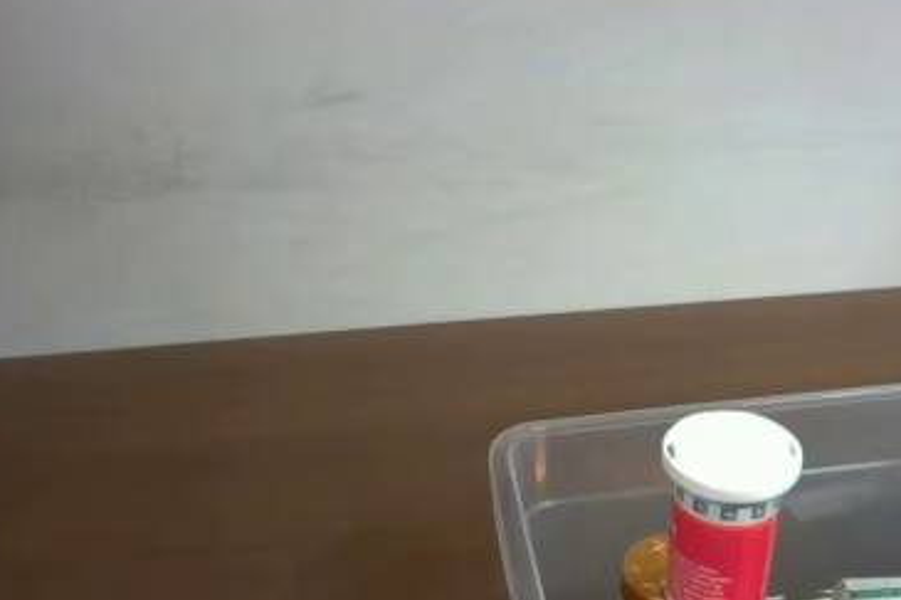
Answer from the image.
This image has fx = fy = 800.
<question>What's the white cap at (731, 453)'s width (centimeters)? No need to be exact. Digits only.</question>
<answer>3</answer>
